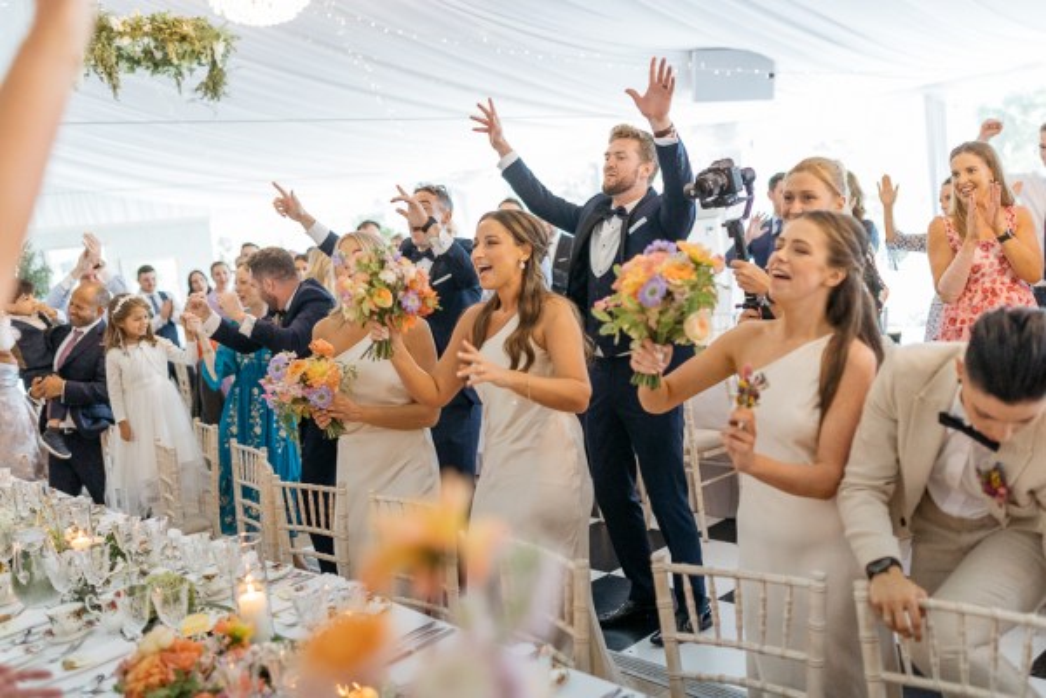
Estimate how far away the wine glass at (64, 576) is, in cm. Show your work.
Edge pixels: (51, 548), (67, 597)
Actual span ≈ 12.2 cm
Apparent span = √((67 - 51)² + (597 - 548)²) = 52 px
Focal length ≈ 930 px
Distance = focal length · actual span / apparent span = 930 · 12.2 / 52 = 218.2 cm
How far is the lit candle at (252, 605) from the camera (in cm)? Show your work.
Edge pixels: (247, 576), (260, 641)
Actual span ≈ 12.8 cm
Apparent span = √((260 - 247)² + (641 - 576)²) = 66 px
Distance = focal length · actual span / apparent span = 930 · 12.8 / 66 = 180.4 cm
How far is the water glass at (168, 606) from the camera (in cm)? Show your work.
Edge pixels: (176, 578), (176, 629)
Actual span ≈ 10.4 cm
Apparent span = 629 - 578 = 51 px
Distance = focal length · actual span / apparent span = 930 · 10.4 / 51 = 189.6 cm
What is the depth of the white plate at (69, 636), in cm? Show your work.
Edge pixels: (47, 633), (91, 631)
Actual span ≈ 9.7 cm
Apparent span = √((91 - 47)² + (633 - 631)²) = 44 px
Distance = focal length · actual span / apparent span = 930 · 9.7 / 44 = 205.0 cm
